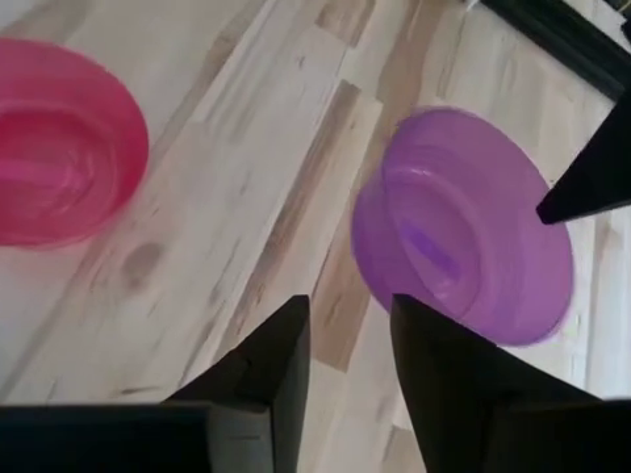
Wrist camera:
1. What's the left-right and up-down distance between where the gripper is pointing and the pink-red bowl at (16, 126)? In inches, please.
It needs 7.6 in to the left and 1.2 in up.
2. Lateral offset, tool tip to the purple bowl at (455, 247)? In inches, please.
2.6 in to the right, more or less.
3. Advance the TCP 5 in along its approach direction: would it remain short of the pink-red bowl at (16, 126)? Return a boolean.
true
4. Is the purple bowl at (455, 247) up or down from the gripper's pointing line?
For pointing at the purple bowl at (455, 247), the required vertical shift in the gripper's frame is down.
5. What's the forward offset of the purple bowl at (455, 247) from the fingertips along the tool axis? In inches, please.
I'd say 4.8 in.
